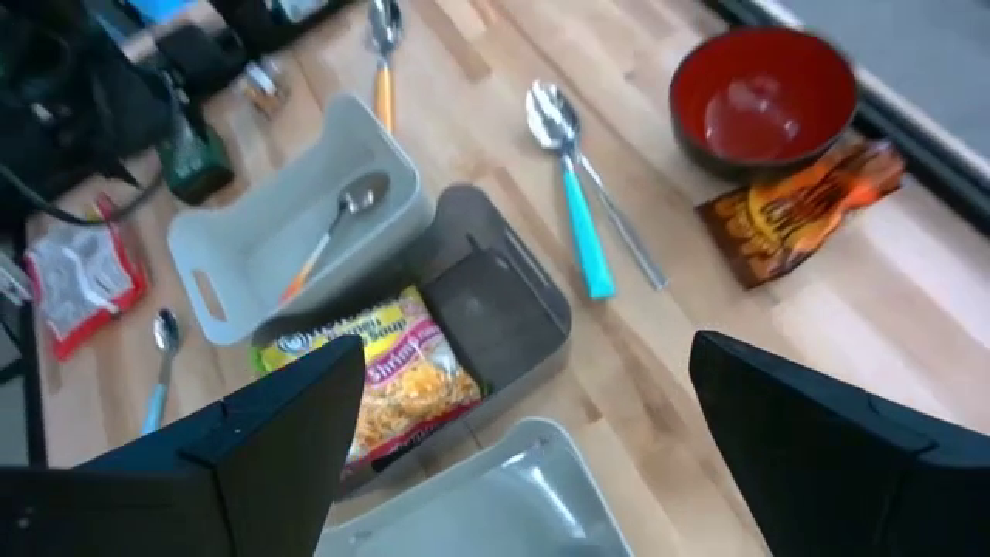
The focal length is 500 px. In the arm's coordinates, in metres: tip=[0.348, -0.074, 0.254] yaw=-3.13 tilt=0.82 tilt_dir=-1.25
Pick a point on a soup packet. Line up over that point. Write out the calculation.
Soup packet: pixel (387, 379)
Going straight down, the gripper lands at: (627, 450)
Offset right in the image ≈ -0.146 m
Offset up in the image ≈ 0.042 m
Image right, in the arm's axes = (cos(yaw), sin(yaw)) = (cos(-3.13), sin(-3.13)) = (-1.000, -0.012)
Image up, in the arm's axes = (-sin(yaw), cos(yaw)) = (0.012, -1.000)
Move = offset right × image right + offset up × image up = -0.146 × (-1.000, -0.012) + 0.042 × (0.012, -1.000) = (0.147, -0.040) m
Goal = tip + move = (0.348, -0.074) + (0.147, -0.040) = (0.495, -0.114) m
Length of the move = √(0.147² + (-0.040)²) = 0.152 m
Lined up before moving (within 0.02 m)? 0.152 ≥ 0.02, so no
